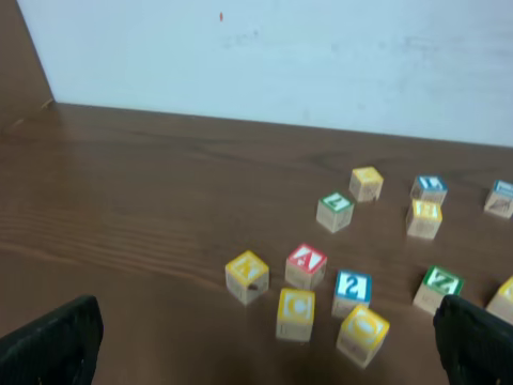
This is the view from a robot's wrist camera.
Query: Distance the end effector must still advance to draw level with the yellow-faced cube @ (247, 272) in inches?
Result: That'd be 7.1 inches.
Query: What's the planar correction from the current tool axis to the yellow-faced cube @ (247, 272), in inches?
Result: You'd move 0.6 inches to the left and 5.2 inches down.
